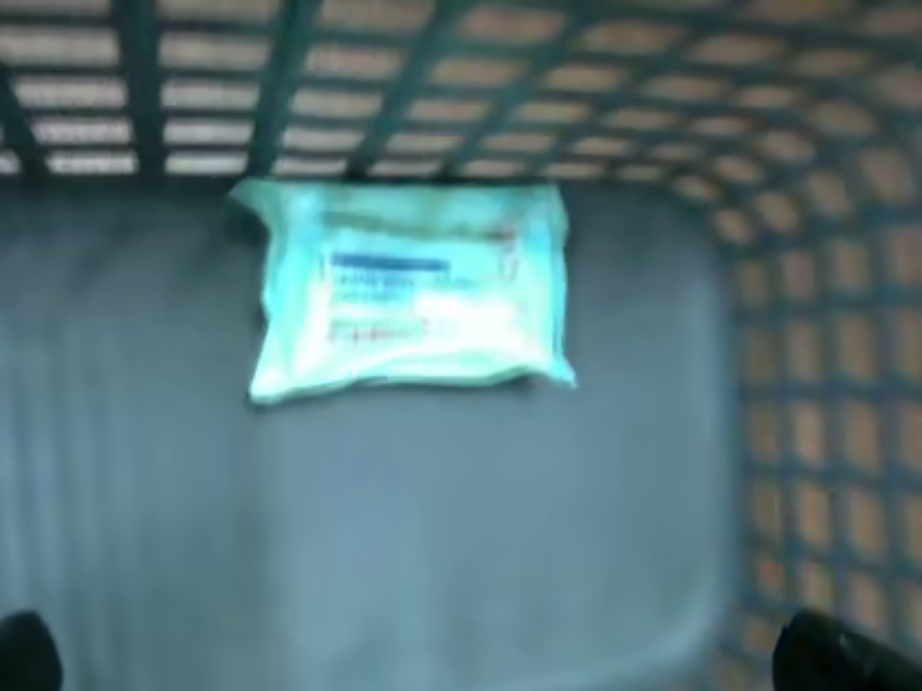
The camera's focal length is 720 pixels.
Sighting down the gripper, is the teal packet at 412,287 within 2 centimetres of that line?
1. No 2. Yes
2. Yes
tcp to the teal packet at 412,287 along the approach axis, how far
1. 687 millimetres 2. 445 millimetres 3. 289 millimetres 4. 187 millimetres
4. 187 millimetres
